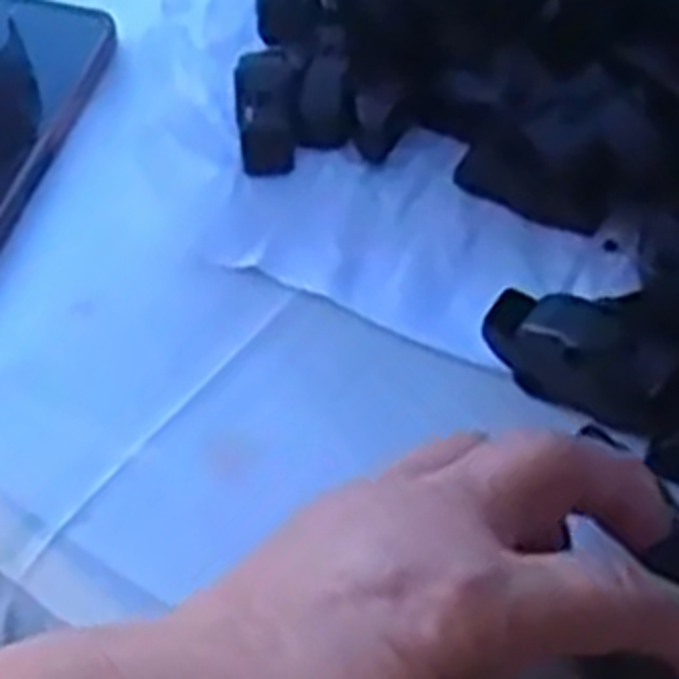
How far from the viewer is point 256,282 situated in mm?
454

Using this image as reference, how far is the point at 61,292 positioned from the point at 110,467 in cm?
6.7

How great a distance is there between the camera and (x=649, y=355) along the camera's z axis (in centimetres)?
40.8

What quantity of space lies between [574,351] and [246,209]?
0.122 metres

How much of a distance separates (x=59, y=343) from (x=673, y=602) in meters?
0.192

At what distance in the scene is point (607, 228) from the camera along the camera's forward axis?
468 millimetres

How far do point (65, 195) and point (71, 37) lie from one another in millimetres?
68

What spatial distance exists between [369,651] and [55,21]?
289 mm

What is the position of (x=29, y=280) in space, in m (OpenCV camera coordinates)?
(-0.094, -0.018, 0.452)

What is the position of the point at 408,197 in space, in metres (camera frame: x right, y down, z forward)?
(0.021, -0.044, 0.478)

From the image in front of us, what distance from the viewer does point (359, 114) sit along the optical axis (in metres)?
0.473

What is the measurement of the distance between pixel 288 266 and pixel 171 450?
0.075 metres

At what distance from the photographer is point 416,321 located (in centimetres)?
44.5

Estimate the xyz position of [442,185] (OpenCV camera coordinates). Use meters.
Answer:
(0.032, -0.048, 0.480)

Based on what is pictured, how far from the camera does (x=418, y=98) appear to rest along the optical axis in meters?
0.482

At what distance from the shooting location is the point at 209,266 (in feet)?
1.502

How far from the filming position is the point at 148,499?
0.407m

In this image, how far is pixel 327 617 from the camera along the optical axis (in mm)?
315
